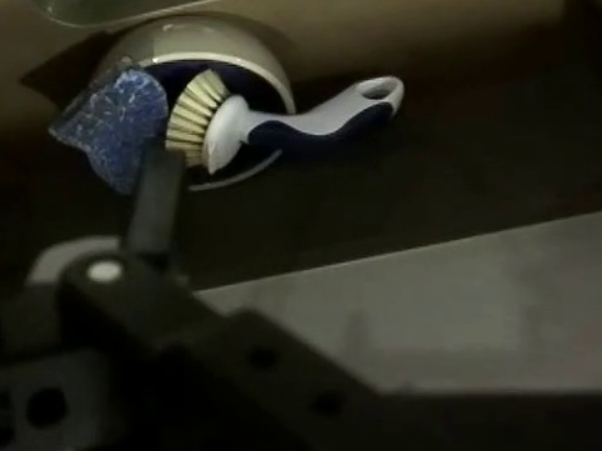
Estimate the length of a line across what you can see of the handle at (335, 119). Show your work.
True size ≈ 9.7 cm
Edges: (258, 145), (402, 97)
Size in pixels = √((402 − 258)² + (145 − 97)²) = 152 px
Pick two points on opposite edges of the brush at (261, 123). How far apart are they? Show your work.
True size ≈ 12.7 cm
Edges: (170, 120), (374, 127)
Size in pixels = √((374 − 170)² + (127 − 120)²) = 204 px
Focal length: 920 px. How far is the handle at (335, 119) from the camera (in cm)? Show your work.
Distance = focal length × true size ÷ size in pixels = 920 × 9.7 ÷ 152 = 58.7 cm
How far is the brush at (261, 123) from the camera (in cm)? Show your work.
Distance = focal length × true size ÷ size in pixels = 920 × 12.7 ÷ 204 = 57.3 cm
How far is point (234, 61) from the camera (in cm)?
53.8
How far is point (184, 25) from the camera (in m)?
0.55
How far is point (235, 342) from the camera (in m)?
0.10
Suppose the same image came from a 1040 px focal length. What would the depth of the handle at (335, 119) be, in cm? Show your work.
Distance = focal length × true size ÷ size in pixels = 1040 × 9.7 ÷ 152 = 66.4 cm
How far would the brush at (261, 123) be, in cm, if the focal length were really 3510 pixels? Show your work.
Distance = focal length × true size ÷ size in pixels = 3510 × 12.7 ÷ 204 = 218.5 cm
